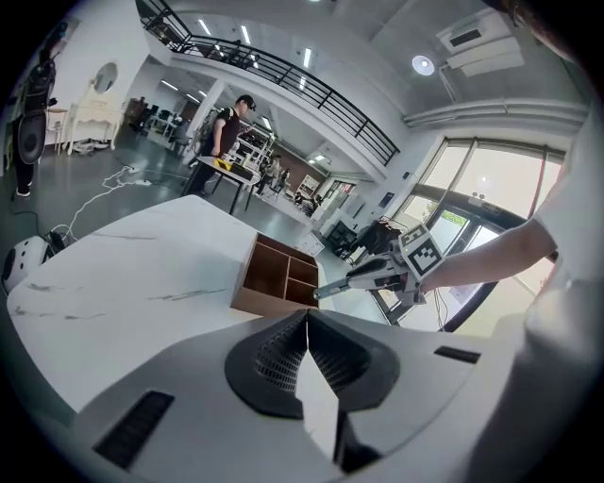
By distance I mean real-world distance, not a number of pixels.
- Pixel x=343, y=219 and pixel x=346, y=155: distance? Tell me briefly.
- The estimated distance from pixel x=346, y=155 to pixel x=343, y=219 is 6.0 feet.
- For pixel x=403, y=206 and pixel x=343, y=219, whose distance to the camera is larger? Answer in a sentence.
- Comparing pixel x=403, y=206 with pixel x=343, y=219, the object at greater depth is pixel x=343, y=219.
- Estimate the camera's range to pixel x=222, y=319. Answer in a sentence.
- Seen from the camera, pixel x=222, y=319 lies at a depth of 0.8 feet.
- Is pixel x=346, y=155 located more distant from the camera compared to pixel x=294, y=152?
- no
